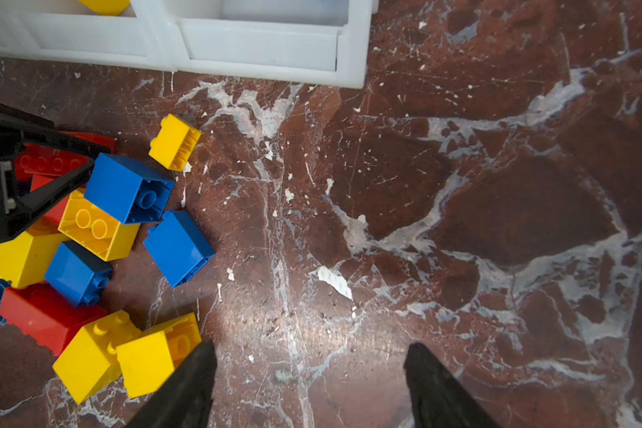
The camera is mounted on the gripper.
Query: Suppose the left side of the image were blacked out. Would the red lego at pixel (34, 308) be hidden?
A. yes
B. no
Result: A
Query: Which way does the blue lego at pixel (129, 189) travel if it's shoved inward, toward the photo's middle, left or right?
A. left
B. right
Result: B
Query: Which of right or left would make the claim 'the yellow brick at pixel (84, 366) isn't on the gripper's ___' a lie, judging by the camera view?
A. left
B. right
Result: A
